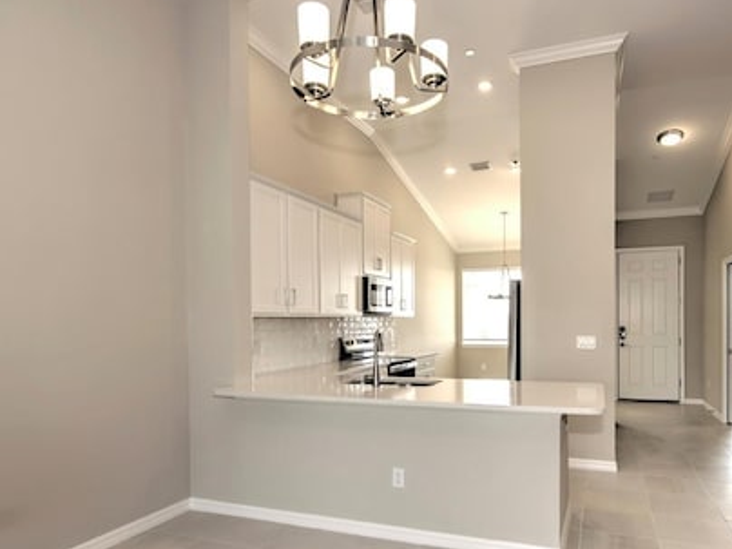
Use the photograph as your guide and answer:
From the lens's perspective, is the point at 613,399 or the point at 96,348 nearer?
the point at 96,348

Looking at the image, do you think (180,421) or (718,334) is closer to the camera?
(180,421)

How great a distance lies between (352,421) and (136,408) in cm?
129

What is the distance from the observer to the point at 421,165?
6923 millimetres

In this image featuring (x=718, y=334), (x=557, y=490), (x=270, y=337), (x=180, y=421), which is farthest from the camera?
(x=718, y=334)

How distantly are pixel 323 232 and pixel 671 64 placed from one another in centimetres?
329

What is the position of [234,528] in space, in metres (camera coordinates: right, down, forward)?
(-0.78, 1.55, 3.29)

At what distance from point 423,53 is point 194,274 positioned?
2.10 m

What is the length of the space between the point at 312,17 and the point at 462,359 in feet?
25.0

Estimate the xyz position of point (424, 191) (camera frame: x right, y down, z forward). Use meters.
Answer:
(0.87, -1.17, 7.56)

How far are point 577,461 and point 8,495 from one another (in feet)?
12.1

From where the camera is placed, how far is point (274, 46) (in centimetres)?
449

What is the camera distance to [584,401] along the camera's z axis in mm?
2521

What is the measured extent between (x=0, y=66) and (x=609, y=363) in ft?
13.6

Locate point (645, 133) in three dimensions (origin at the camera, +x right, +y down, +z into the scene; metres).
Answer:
(3.13, -1.58, 5.65)

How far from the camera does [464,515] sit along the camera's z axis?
9.22 feet

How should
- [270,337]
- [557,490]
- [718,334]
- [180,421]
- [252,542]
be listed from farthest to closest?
1. [718,334]
2. [270,337]
3. [180,421]
4. [252,542]
5. [557,490]

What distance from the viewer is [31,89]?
2923 mm

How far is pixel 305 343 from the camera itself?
4.89m

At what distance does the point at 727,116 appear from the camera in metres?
5.15

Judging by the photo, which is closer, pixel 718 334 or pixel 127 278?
pixel 127 278

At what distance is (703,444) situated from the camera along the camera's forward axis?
4744 millimetres

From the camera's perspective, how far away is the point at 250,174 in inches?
149
